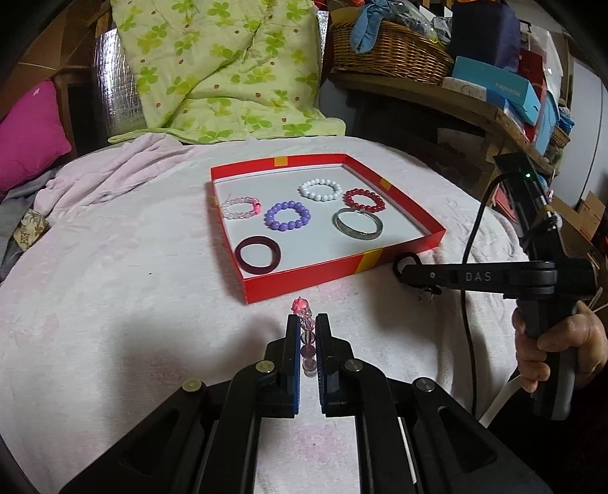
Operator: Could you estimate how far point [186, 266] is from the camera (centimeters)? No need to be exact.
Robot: Somewhere near 23 cm.
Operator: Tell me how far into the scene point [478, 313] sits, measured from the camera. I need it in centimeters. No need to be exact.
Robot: It's about 21 cm away.
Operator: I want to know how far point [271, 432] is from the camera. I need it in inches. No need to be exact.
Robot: The camera is 5 in from point [271, 432].
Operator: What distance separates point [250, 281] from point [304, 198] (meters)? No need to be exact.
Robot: Estimated: 0.19 m.
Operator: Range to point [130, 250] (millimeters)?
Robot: Its depth is about 243 mm.
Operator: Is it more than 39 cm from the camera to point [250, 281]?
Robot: no
